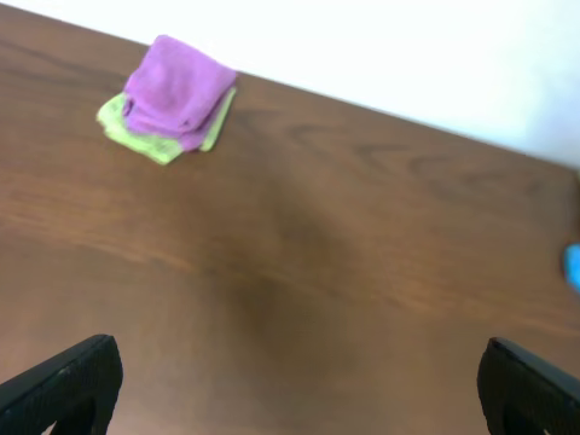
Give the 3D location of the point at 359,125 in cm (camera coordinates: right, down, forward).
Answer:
(11.8, -15.7, 66.4)

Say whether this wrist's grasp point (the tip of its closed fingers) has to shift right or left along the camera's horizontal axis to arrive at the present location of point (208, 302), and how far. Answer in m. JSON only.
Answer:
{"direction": "left", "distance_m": 0.095}

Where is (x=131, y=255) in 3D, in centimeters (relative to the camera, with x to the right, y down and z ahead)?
(-18.5, 4.4, 45.9)

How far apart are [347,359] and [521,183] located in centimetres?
49.0

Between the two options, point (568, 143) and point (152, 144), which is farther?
point (568, 143)

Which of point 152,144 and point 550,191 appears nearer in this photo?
point 152,144

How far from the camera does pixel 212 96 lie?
511 mm

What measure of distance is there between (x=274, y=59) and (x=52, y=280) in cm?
46.0

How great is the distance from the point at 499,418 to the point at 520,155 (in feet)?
2.598

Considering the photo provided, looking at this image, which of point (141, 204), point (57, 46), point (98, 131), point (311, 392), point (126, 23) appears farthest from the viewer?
point (126, 23)

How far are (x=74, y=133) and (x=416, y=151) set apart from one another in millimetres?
523

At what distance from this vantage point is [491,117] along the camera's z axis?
0.705 metres

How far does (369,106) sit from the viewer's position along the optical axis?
0.696 m

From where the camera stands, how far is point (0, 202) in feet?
1.467

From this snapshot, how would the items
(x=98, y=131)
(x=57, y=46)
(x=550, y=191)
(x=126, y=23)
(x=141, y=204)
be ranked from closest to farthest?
1. (x=141, y=204)
2. (x=98, y=131)
3. (x=57, y=46)
4. (x=126, y=23)
5. (x=550, y=191)

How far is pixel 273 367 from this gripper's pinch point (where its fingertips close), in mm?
374

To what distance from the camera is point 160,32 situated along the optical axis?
2.052ft

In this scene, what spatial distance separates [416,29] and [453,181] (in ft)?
0.825

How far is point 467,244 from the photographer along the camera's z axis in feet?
1.983

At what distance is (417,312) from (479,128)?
0.402m

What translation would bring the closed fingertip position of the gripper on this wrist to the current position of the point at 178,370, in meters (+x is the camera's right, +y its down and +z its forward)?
(-0.119, 0.128, 0.321)

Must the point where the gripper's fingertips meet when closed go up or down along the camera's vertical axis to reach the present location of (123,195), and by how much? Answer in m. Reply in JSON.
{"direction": "up", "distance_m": 0.062}

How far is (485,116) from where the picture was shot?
0.703 m

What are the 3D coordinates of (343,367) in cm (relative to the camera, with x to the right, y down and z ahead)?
(6.4, 17.9, 46.4)

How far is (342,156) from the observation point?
61.9 cm

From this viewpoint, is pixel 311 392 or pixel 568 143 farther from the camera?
pixel 568 143

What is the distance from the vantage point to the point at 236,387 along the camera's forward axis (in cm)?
42.3
